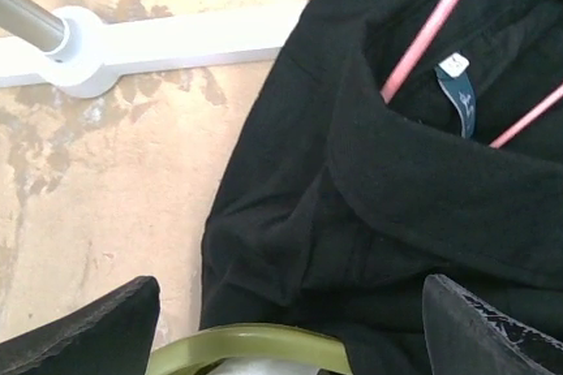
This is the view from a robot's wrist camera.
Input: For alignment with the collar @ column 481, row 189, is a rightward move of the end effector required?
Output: yes
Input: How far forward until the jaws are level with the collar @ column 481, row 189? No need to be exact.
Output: 0.03 m
